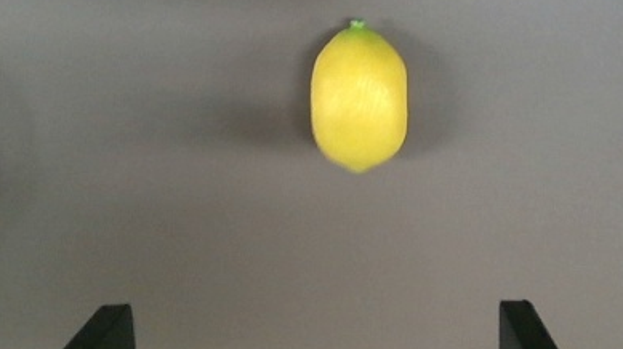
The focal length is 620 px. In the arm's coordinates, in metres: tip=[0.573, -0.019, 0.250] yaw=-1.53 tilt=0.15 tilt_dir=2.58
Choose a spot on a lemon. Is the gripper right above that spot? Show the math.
Lemon: at (357, 88)
Spot straight below the gripper: (366, 104)
Error right in the picture ≈ -0.006 m
Error up in the picture ≈ 0.009 m
Picture right, in the arm's axes = (cos(yaw), sin(yaw)) = (cos(-1.53), sin(-1.53)) = (0.041, -0.999)
Picture up, in the arm's axes = (-sin(yaw), cos(yaw)) = (0.999, 0.041)
Move = error right × picture right + error up × picture up = -0.006 × (0.041, -0.999) + 0.009 × (0.999, 0.041) = (0.009, 0.006) m
Goal = tip + move = (0.573, -0.019) + (0.009, 0.006) = (0.582, -0.013) m
Length of the move = √(0.009² + 0.006²) = 0.011 m
Lined up (within 0.02 m)? 0.011 < 0.02, so yes
